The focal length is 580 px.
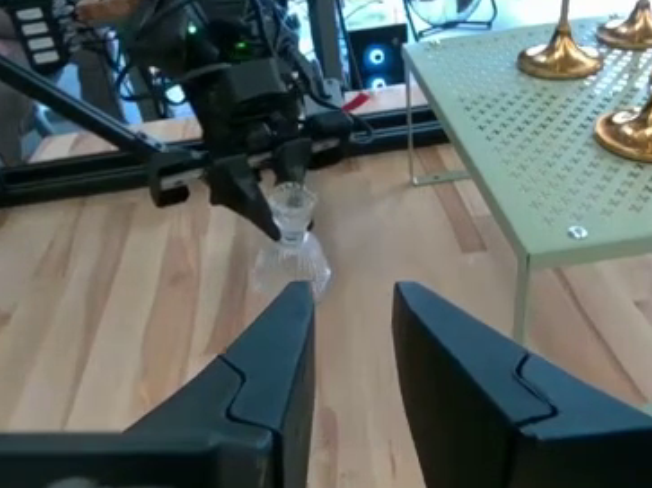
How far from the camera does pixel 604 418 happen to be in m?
0.06

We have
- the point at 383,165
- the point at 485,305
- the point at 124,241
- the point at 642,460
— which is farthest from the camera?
the point at 383,165

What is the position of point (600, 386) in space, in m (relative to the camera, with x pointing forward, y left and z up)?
(0.406, -0.187, -0.097)

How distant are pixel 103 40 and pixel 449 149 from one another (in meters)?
1.38

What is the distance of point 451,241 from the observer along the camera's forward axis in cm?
54.7

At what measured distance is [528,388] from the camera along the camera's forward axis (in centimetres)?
6.8

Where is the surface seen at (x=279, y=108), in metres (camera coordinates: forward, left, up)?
(0.489, 0.040, 0.115)

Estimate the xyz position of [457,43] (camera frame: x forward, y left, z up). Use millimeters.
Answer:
(533, -121, 185)

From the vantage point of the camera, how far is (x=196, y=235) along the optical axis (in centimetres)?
60.4

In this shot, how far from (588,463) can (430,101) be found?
43.6 centimetres

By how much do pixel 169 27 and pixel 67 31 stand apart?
4.701 feet

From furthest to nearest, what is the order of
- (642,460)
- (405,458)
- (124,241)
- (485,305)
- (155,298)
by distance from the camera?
(124,241) > (155,298) > (485,305) > (405,458) > (642,460)

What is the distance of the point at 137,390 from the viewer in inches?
17.67

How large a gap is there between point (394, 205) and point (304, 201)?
0.512 feet

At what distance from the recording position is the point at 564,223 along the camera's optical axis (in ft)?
1.01

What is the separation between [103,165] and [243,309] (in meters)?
0.33

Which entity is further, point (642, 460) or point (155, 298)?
point (155, 298)

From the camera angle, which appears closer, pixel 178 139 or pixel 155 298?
pixel 155 298

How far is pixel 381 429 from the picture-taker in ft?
1.31

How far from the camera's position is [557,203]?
0.32 metres

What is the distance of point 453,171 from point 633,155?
30.2 cm

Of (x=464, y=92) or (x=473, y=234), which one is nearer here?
(x=464, y=92)

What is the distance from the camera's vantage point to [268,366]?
0.237ft
